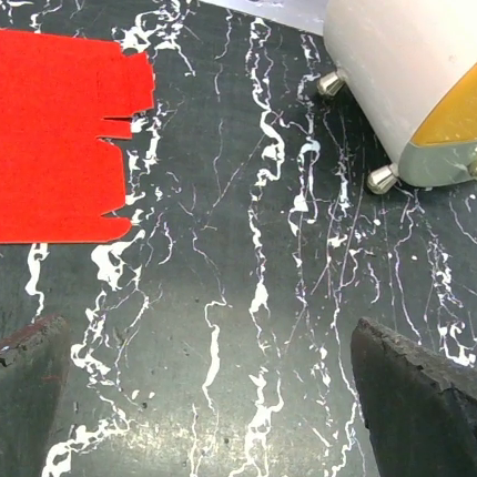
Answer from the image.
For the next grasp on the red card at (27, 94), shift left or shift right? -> Left
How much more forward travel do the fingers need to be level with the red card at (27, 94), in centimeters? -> 31.0 centimeters
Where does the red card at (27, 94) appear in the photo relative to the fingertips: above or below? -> Above
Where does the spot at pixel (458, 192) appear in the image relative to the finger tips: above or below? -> Above
